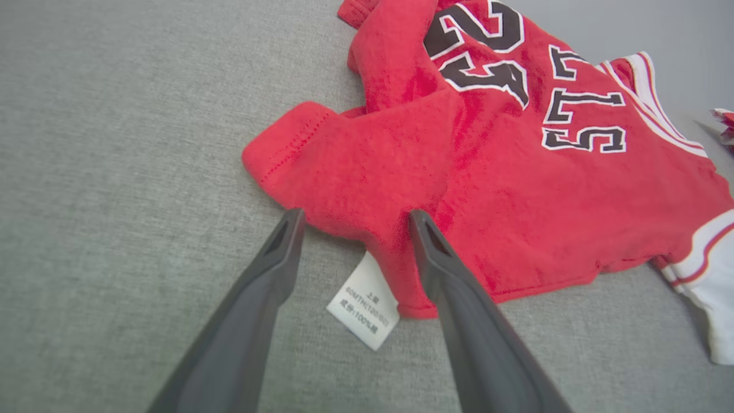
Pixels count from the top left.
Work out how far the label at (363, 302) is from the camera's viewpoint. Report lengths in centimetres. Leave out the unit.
11.8
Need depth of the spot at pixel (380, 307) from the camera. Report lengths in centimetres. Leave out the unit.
11.9
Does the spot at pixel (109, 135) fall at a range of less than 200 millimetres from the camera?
Yes.
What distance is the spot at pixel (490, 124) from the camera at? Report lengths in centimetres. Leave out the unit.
18.0
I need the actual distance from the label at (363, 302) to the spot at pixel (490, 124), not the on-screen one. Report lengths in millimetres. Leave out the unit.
135
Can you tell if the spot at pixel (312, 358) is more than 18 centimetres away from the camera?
No.
